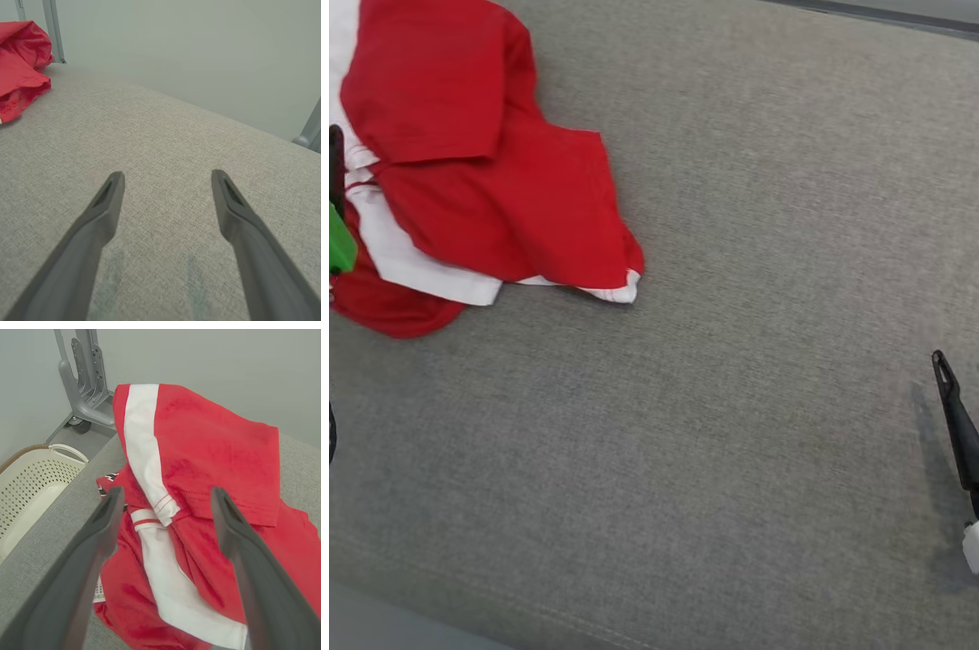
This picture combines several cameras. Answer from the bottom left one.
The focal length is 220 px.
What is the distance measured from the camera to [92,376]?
2.054ft

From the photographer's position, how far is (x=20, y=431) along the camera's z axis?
514 mm

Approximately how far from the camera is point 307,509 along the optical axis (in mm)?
264

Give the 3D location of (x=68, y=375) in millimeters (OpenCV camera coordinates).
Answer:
(-248, -309, 574)

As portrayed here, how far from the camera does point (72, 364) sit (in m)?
0.585

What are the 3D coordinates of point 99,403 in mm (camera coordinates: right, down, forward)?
(-193, -271, 679)

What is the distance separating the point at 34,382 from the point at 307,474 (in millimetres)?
584

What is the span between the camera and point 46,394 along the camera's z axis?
1.783 feet

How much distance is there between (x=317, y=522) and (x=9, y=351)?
59.7 centimetres

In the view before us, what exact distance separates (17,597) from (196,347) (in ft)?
1.834

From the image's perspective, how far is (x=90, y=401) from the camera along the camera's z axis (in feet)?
2.225

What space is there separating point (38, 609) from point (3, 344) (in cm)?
52.9

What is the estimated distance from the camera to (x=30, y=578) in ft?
0.675

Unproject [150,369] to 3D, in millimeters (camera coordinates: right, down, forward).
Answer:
(-25, -316, 563)

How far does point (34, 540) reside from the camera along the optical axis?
22.7 centimetres

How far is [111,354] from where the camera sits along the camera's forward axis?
1.852 ft
